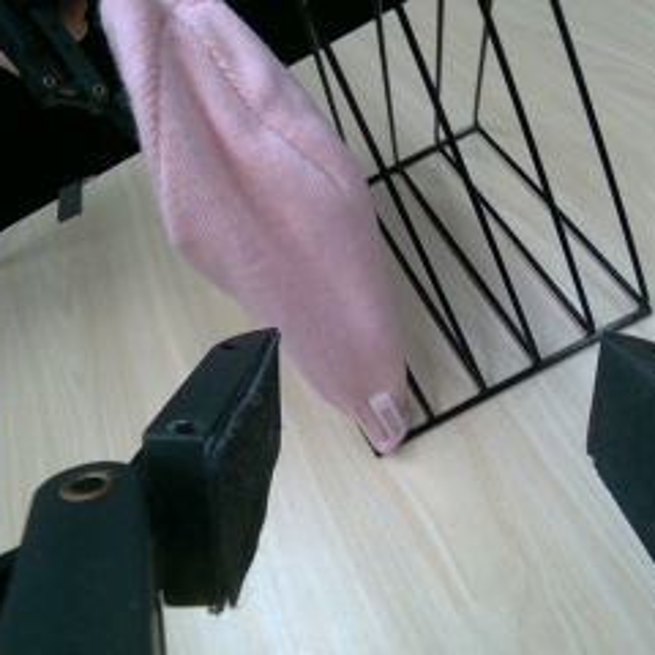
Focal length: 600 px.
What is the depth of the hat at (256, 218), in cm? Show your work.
True size ~ 7.0 cm
Edge pixels: (194, 263), (349, 152)
Size in pixels = sqrt((349 - 194)**2 + (263 - 152)**2) = 191 px
Distance = focal length * true size / size in pixels = 600 * 7.0 / 191 = 22.0 cm
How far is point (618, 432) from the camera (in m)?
0.09
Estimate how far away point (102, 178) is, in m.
0.52
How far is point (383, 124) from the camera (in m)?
0.45
